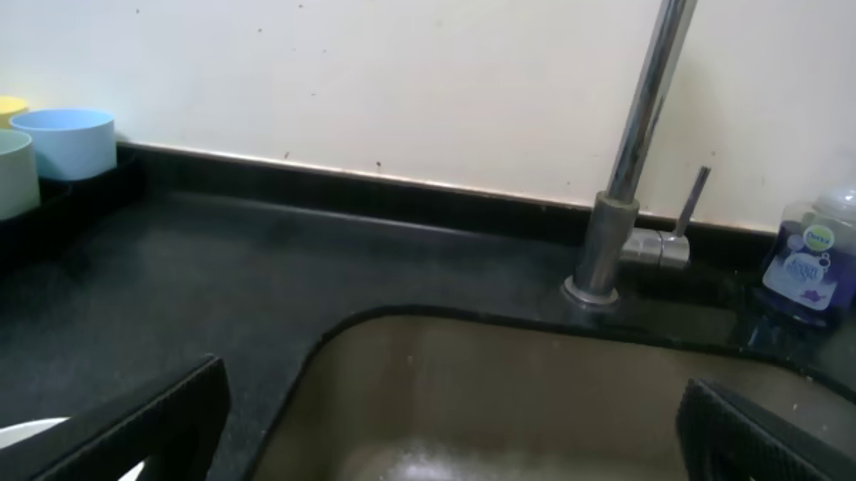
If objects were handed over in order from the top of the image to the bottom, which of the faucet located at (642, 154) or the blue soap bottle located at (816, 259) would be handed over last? the blue soap bottle
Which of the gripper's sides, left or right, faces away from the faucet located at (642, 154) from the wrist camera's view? left
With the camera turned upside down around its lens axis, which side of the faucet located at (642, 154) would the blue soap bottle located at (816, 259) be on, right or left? left
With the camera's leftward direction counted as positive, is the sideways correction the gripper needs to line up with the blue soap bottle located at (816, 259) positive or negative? negative
